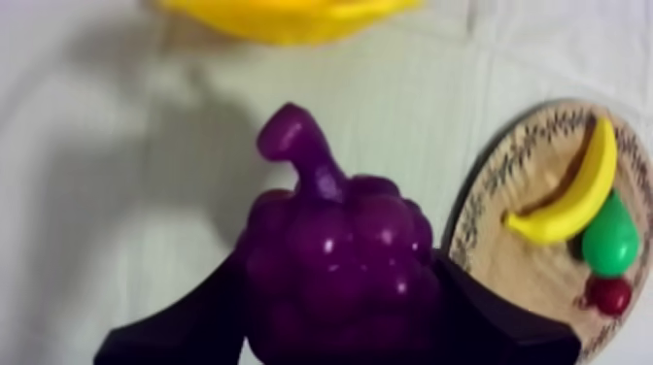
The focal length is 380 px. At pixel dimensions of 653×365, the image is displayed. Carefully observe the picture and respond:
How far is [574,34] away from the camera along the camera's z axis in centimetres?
31.6

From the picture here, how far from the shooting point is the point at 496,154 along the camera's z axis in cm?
31.0

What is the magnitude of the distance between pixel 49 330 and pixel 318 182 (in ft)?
1.241

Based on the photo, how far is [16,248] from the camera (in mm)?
282

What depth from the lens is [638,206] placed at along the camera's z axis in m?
0.342

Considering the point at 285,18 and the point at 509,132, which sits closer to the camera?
the point at 285,18

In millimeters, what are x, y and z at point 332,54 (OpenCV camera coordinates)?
(5, -107, 296)

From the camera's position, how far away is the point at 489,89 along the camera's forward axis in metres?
0.313

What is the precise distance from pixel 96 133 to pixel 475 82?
33.9cm

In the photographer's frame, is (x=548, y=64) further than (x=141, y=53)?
Yes

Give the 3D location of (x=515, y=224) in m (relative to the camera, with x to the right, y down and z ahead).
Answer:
(0.173, 0.036, 0.313)

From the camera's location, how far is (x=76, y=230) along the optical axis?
28.8cm

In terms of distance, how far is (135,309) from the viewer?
0.303 meters

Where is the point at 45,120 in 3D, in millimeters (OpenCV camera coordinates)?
(-261, -60, 273)

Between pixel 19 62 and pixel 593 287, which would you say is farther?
pixel 593 287

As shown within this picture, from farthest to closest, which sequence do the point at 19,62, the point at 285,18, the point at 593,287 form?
the point at 593,287 > the point at 19,62 > the point at 285,18

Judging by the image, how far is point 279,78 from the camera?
0.293 metres

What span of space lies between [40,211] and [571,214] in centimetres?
50.5

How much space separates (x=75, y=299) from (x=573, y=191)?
1.640 feet

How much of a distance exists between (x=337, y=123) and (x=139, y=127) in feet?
0.547

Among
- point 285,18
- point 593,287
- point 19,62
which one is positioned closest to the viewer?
point 285,18

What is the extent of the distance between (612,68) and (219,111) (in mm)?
427

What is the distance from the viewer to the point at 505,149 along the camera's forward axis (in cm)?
31.1
